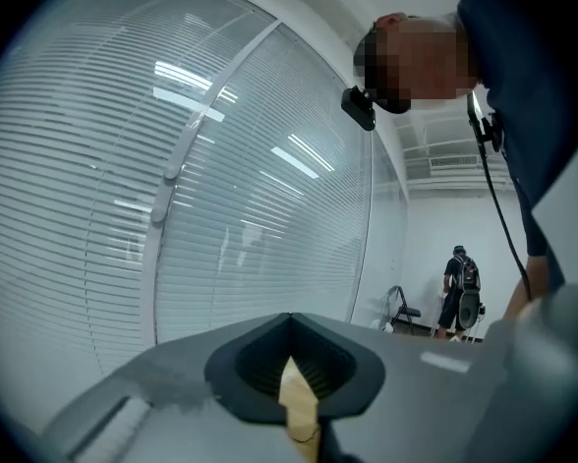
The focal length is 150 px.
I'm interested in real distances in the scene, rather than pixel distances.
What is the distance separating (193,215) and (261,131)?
0.34 metres

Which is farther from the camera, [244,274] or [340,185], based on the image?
[340,185]

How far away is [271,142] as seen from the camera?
0.45 meters

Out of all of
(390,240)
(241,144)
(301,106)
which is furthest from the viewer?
(390,240)

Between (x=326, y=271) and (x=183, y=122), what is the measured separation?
77.2cm

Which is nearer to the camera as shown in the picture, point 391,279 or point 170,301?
point 170,301

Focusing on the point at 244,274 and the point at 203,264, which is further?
the point at 244,274

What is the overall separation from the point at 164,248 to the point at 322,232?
577mm

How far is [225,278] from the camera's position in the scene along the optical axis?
36.7cm

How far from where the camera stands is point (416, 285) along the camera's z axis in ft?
6.18

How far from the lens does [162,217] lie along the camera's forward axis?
259mm

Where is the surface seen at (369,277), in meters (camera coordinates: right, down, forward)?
(0.646, 0.370, 1.079)

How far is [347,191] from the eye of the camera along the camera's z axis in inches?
31.51

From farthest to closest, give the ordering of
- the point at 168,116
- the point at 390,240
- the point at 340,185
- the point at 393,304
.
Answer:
the point at 393,304
the point at 390,240
the point at 340,185
the point at 168,116

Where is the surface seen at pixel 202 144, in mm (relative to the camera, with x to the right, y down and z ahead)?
(-212, -217, 305)

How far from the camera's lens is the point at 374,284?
118.2 cm

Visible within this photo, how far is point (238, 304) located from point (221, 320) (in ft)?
0.22

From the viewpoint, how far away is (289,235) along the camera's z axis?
517 mm

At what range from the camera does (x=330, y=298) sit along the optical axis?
0.74 meters

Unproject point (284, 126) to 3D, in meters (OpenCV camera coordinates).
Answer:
(-0.015, -0.388, 0.478)

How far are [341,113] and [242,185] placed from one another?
0.87 metres

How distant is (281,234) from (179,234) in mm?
304

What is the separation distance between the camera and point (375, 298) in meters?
1.25
